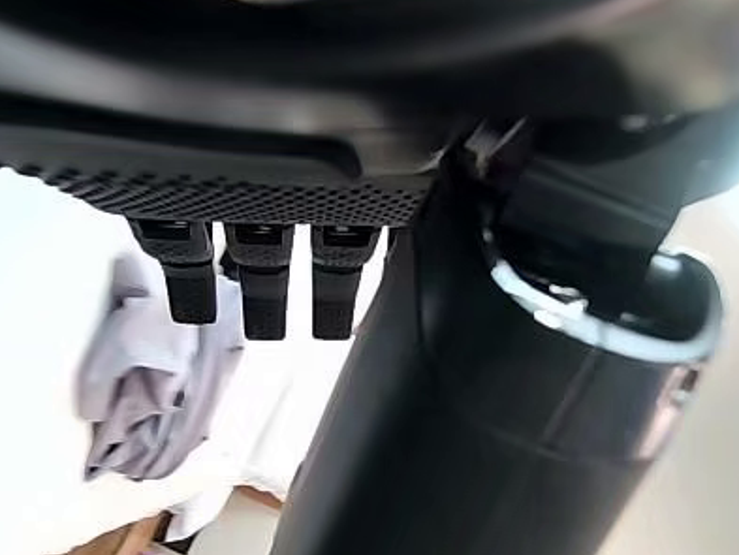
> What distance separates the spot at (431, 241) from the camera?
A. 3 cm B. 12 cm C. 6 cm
C
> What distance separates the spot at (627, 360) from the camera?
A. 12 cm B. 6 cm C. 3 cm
B
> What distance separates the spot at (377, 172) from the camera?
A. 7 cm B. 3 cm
A
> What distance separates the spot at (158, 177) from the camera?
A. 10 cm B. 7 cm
B
